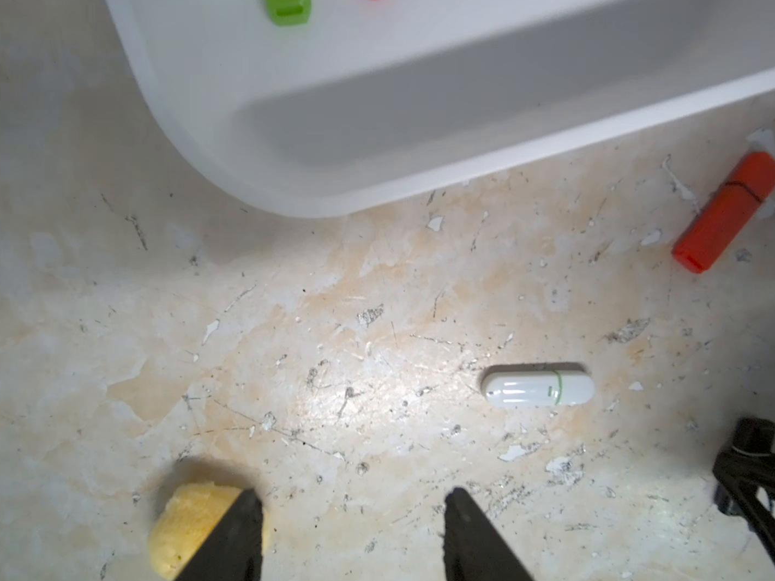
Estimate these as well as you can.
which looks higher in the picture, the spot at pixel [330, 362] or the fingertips The spot at pixel [330, 362]
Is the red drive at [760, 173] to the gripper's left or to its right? Right
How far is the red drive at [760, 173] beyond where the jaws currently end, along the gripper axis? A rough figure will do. 0.11 m
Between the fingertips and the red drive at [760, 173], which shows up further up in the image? The red drive at [760, 173]
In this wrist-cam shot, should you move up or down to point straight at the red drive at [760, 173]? Up
